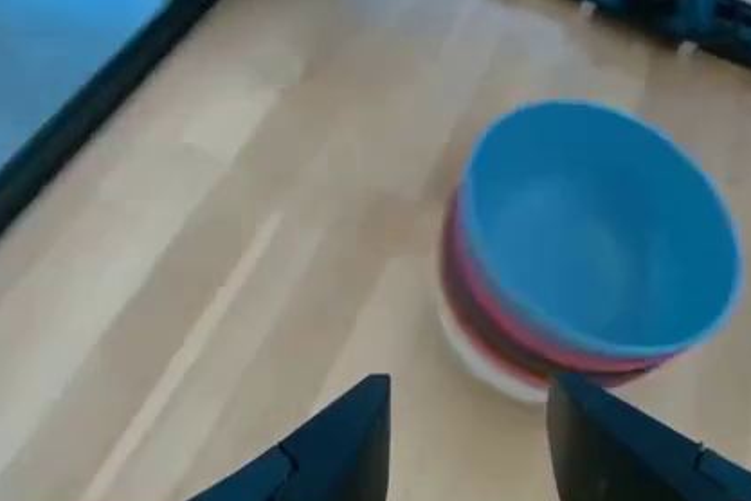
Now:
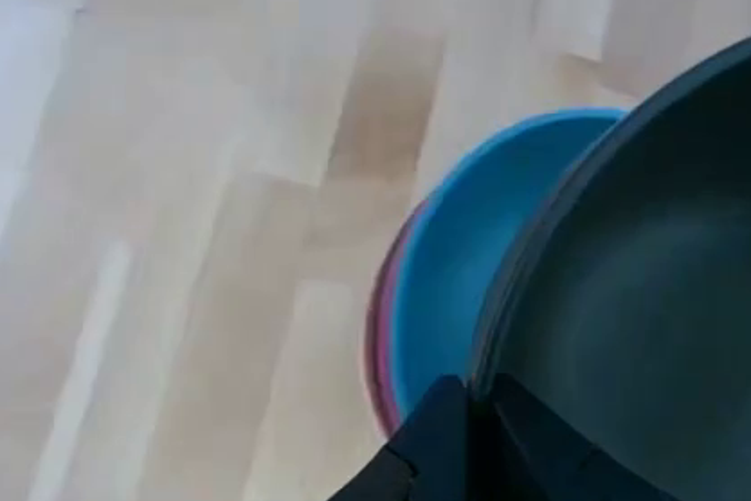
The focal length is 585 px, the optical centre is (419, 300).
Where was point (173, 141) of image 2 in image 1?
[333, 171]
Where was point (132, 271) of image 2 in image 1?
[290, 239]
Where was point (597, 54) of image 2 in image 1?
hidden
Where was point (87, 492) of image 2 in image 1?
[226, 371]
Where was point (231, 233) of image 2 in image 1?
[359, 228]
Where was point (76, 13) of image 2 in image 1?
[290, 96]
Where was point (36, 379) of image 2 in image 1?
[213, 291]
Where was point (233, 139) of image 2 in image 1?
[371, 176]
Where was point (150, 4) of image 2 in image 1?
[335, 98]
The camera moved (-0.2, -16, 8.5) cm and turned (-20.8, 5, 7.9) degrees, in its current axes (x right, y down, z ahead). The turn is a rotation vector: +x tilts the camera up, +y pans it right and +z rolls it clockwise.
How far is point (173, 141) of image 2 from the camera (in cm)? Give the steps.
Match in image 1: (333, 171)
Lens distortion: small
Corrected for the turn = (333, 171) rotated by (20.8, -5, -7.9) degrees = (224, -68)
Parallax in y = -68 - 141 = -209 px
Pixels from centre = -68 - 300 = -368 px
Depth = (focal length * move down - pixels from centre * move ahead) / parallax = (585 * (-16) - (-368) * 8.5) / (-209) = (-9360 - (-3128)) / (-209) = -6232 / (-209) = 29.8 cm
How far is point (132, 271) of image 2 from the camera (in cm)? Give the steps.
Match in image 1: (290, 239)
Lens distortion: small
Corrected for the turn = (290, 239) rotated by (20.8, -5, -7.9) degrees = (193, 27)
Parallax in y = 27 - 271 = -244 px
Pixels from centre = 27 - 300 = -273 px
Depth = (focal length * move down - pixels from centre * move ahead) / parallax = (585 * (-16) - (-273) * 8.5) / (-244) = (-9360 - (-2320.5)) / (-244) = -7039.5 / (-244) = 28.9 cm
